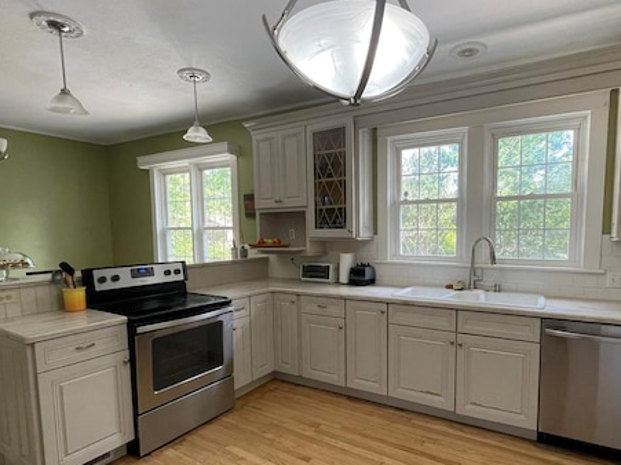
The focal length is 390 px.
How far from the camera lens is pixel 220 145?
14.7ft

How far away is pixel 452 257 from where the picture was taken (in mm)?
3156

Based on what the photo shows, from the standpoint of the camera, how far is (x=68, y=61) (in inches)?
124

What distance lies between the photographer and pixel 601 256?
247 centimetres

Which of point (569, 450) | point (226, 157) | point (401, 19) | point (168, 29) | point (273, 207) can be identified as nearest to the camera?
point (401, 19)

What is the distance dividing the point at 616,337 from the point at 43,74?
4.41 metres

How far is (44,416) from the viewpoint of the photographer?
2063 millimetres

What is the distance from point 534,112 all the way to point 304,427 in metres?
2.75

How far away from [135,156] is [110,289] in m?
3.36

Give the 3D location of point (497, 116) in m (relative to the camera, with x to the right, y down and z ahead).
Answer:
(1.42, -0.87, 2.85)

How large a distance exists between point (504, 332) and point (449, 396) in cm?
61

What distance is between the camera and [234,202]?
4.60 m

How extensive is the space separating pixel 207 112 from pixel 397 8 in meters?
3.57

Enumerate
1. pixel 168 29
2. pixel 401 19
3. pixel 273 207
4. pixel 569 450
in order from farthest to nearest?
pixel 273 207 → pixel 168 29 → pixel 569 450 → pixel 401 19

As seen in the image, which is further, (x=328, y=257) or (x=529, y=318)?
(x=328, y=257)

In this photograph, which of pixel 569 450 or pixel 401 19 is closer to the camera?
pixel 401 19

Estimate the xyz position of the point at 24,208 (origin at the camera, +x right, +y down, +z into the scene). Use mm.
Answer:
(-3427, -257, 5232)

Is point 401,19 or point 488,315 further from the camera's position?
point 488,315

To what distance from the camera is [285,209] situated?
3.75 meters

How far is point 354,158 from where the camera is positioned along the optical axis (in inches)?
131

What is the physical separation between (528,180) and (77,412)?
3.26 m

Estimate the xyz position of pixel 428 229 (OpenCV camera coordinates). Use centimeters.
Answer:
(104, -2, 330)

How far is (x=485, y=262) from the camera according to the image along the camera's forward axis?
295cm
